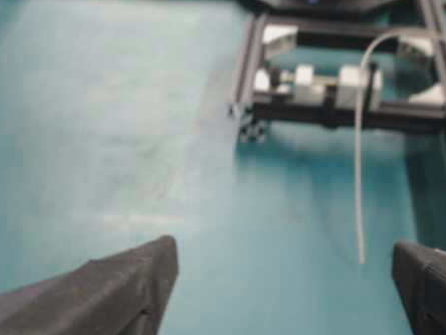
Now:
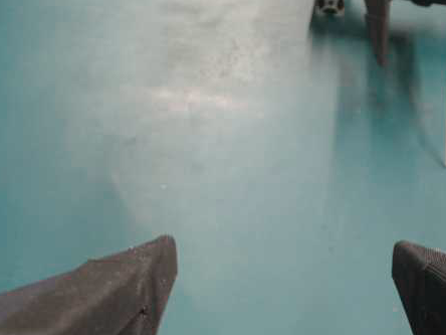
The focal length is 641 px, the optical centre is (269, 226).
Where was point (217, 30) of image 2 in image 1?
[153, 159]
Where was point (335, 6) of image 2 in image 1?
[256, 134]
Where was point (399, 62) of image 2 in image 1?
[314, 179]
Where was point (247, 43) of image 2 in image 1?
[181, 169]
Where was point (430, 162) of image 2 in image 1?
[345, 263]
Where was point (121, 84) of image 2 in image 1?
[68, 209]
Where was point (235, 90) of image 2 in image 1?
[171, 209]
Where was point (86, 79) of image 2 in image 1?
[36, 207]
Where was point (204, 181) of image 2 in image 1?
hidden
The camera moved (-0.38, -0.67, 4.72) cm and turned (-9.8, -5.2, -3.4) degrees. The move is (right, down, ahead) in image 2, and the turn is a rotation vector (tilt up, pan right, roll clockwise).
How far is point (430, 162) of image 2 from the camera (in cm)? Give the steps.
Match in image 1: (345, 263)
Lens distortion: small
Corrected for the turn = (345, 263) rotated by (9.8, 5.2, 3.4) degrees = (406, 159)
Shift in x = 406 - 430 = -24 px
Pixels from centre = 406 - 269 = 137 px
Depth = (focal length * move right - pixels from centre * move ahead) / shift = (641 * (-0.38) - 137 * 4.72) / (-24) = (-243.58 - 646.64) / (-24) = -890.22 / (-24) = 37.1 cm
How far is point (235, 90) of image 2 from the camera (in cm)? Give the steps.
Match in image 1: (171, 209)
Lens distortion: small
Corrected for the turn = (171, 209) rotated by (9.8, 5.2, 3.4) degrees = (233, 94)
Shift in y = 94 - 90 = 4 px, too small to triangulate
Depth: about 39.4 cm
